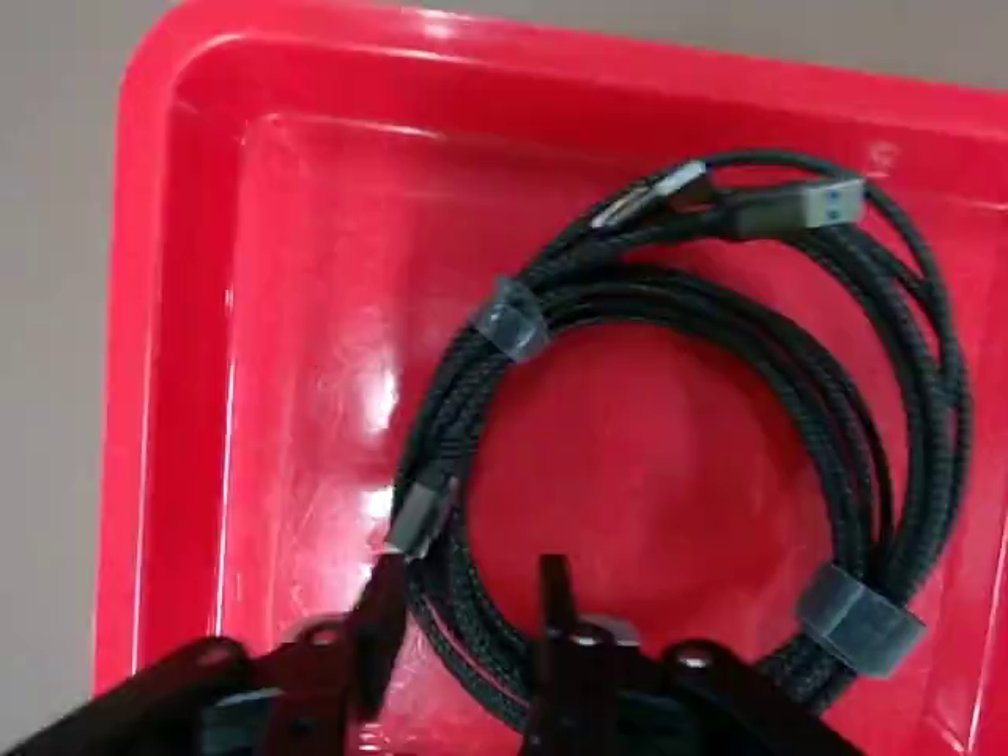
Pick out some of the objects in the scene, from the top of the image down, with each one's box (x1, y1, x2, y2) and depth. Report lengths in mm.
- red plastic tray: [94, 0, 1008, 756]; 198 mm
- black braided USB cable: [394, 151, 972, 729]; 196 mm

